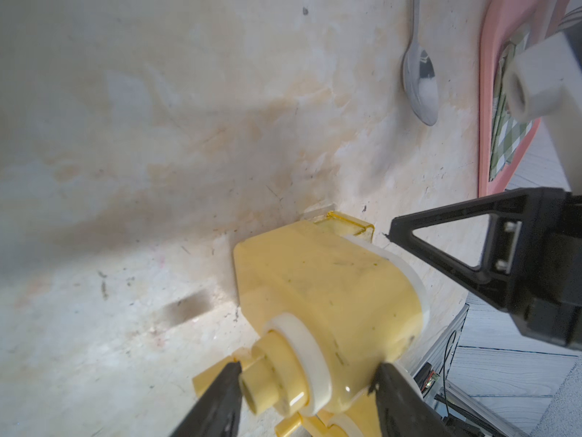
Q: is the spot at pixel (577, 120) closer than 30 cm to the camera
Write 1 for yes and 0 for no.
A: 1
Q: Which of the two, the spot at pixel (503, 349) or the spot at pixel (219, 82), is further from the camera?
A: the spot at pixel (503, 349)
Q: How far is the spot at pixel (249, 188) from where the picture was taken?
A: about 12.6 cm
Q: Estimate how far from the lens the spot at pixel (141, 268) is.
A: about 10.5 cm
